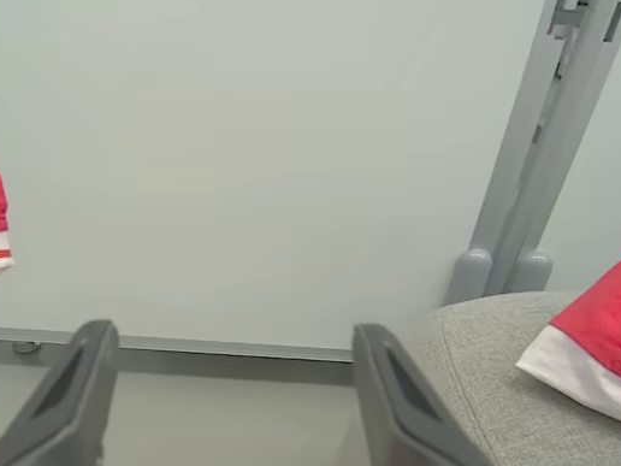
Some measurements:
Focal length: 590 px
<question>How far is the spot at pixel x=480, y=76 from the spot at pixel x=515, y=108 (centimetres)? Format: JSON</question>
<answer>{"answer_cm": 5.3}</answer>
<question>quick check: the spot at pixel x=59, y=390 or the spot at pixel x=224, y=129 closer to cam? Format: JSON</question>
<answer>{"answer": "spot at pixel x=59, y=390"}</answer>
<question>What is the depth value of the spot at pixel x=243, y=105 (centimetres)? Format: JSON</question>
<answer>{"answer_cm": 61.2}</answer>
<question>How far do you reckon the spot at pixel x=224, y=129 is from the spot at pixel x=336, y=75 (centimetres)? Format: JSON</question>
<answer>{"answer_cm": 12.3}</answer>
